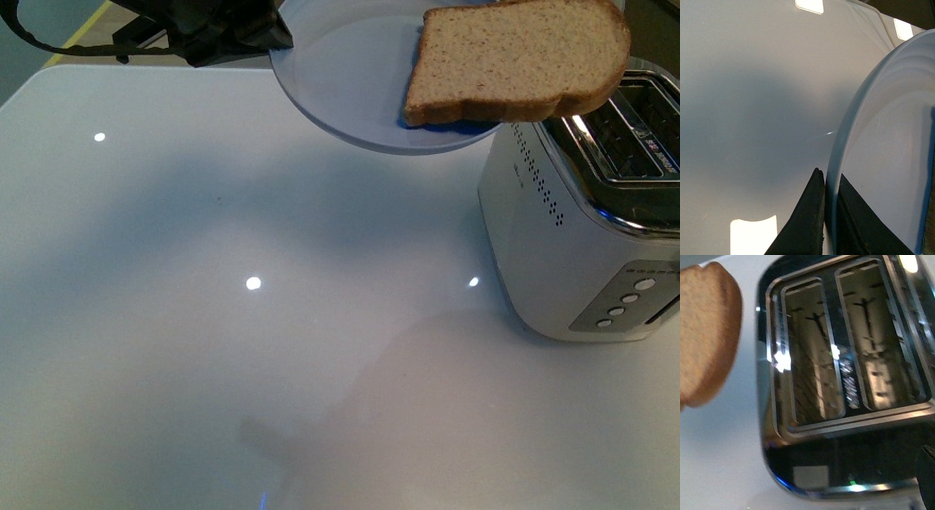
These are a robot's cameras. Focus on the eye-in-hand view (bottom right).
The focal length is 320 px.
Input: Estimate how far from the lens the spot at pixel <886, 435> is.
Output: It's about 21.7 cm away.
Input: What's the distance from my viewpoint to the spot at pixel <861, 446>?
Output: 21.8 cm.
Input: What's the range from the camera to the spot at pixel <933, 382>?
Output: Somewhere near 22.7 cm.
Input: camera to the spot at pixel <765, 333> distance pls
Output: 29.1 cm.
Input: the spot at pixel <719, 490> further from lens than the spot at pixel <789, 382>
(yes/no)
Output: Yes
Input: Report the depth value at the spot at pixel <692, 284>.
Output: I'd say 23.2 cm.
